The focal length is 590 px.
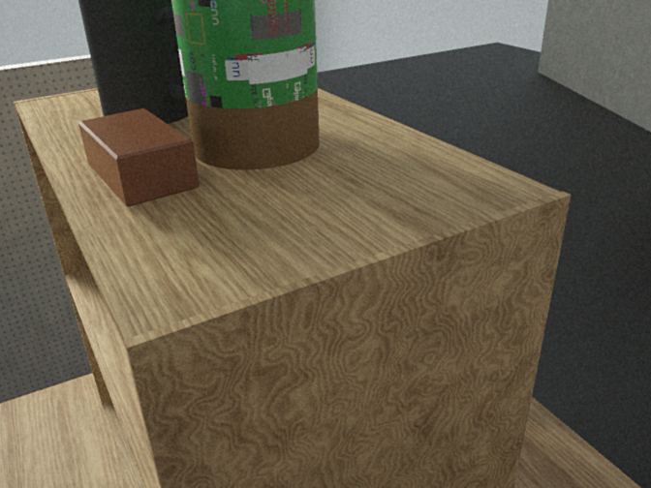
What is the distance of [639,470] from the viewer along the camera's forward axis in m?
1.622

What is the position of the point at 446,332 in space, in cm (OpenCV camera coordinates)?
(6.6, 4.8, 32.6)

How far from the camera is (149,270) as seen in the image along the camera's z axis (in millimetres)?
275

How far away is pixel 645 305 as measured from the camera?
2.263m

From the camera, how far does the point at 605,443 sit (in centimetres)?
170.0

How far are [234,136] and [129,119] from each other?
71mm

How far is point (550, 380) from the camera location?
6.326ft

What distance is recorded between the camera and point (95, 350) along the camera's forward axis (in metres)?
0.514

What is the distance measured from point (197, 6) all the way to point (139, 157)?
92mm

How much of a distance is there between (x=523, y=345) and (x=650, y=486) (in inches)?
59.70

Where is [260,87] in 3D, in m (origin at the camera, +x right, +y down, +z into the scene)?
(-0.039, -0.093, 0.353)

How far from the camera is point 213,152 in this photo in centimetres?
37.9

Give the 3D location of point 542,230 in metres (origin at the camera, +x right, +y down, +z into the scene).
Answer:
(0.120, -0.007, 0.332)

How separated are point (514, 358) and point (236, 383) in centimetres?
19.3

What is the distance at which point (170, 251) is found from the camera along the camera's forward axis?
0.290 meters

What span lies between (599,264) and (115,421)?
2.299 m

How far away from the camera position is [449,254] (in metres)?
0.300
